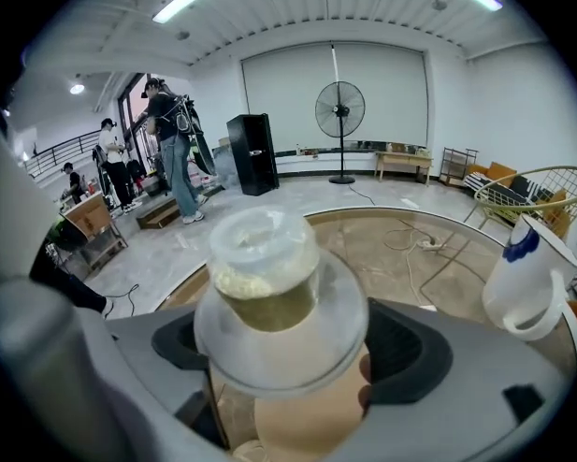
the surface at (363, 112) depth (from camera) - 55.1 in
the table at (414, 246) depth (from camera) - 29.2 in
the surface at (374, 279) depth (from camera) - 24.4 in
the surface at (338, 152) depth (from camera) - 96.5 in
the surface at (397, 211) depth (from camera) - 9.8 in
